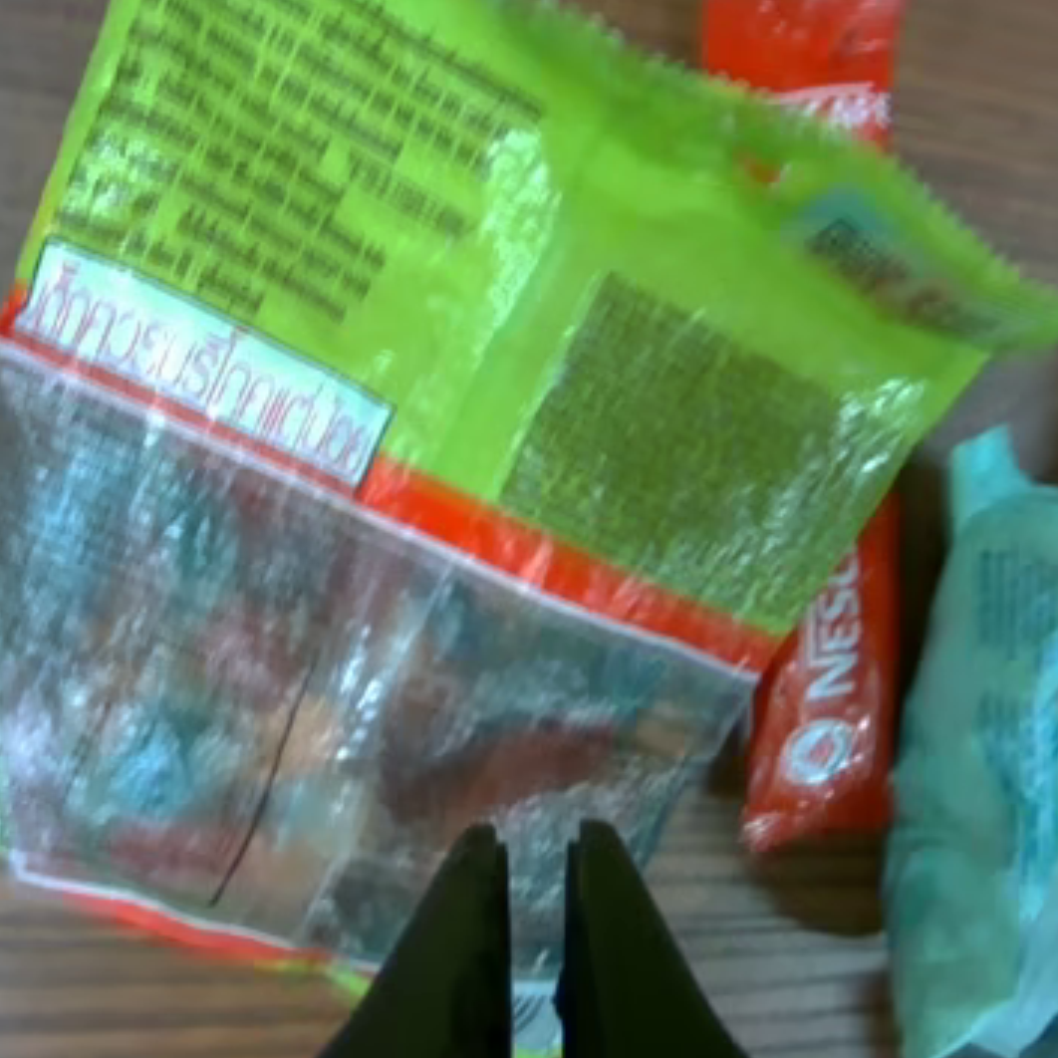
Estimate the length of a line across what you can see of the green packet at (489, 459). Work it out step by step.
Physical span ≈ 13.7 cm
Edges: (298, 958), (644, 57)
Apparent span = sqrt((644 - 298)^2 + (958 - 57)^2) = 965 px
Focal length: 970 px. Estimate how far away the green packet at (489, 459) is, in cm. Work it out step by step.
Depth = focal length * physical span / apparent span = 970 * 13.7 / 965 = 13.8 cm
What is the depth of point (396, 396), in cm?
13.6
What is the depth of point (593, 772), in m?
0.16
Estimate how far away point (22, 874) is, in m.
0.13
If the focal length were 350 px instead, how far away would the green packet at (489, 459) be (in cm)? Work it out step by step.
Depth = focal length * physical span / apparent span = 350 * 13.7 / 965 = 5.0 cm
